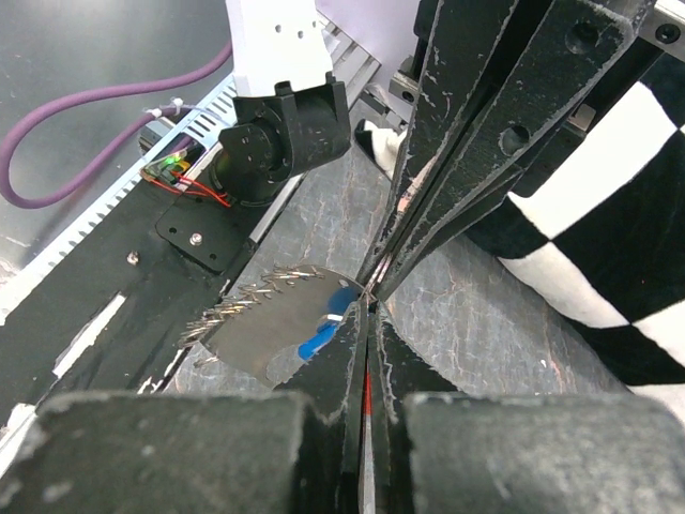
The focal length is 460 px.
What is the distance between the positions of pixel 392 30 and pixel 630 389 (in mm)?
600

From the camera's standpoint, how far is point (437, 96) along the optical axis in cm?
13.8

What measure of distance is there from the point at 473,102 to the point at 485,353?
1.484ft

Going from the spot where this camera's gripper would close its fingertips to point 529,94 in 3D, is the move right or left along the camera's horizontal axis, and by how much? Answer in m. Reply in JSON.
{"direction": "right", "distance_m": 0.043}

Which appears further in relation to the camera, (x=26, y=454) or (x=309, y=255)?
(x=309, y=255)

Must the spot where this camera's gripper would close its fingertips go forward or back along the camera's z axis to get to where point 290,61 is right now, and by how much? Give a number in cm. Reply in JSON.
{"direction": "forward", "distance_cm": 18.1}

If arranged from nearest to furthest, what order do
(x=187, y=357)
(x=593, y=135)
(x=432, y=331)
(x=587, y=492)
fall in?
(x=587, y=492) < (x=187, y=357) < (x=593, y=135) < (x=432, y=331)

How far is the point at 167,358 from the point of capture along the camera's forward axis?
0.374 metres

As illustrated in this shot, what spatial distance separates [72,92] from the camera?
42.2cm

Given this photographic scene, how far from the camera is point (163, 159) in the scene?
0.423 metres

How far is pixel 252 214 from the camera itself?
452 mm

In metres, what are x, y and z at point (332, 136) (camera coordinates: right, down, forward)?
(-0.007, -0.095, 0.367)

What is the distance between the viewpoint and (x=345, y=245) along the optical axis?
0.502 meters

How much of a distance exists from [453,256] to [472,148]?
447mm

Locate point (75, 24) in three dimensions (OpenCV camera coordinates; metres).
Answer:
(-0.250, -0.219, 0.450)

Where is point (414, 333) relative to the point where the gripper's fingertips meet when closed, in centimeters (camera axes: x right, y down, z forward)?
(7.1, 6.6, 35.2)

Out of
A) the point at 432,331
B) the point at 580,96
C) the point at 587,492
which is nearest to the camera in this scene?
the point at 587,492

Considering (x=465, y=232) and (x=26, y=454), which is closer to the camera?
(x=26, y=454)

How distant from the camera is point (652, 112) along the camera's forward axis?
1.356 feet

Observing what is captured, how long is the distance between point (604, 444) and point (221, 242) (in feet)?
1.365

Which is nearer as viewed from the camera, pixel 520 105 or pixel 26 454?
pixel 26 454

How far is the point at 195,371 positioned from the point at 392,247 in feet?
0.897

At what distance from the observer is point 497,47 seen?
0.406 ft

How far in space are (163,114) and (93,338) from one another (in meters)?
0.224

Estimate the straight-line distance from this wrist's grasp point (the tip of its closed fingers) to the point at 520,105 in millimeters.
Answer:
77

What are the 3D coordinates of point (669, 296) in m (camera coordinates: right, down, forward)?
(0.354, 0.042, 0.475)

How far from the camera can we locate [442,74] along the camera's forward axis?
13.4 centimetres
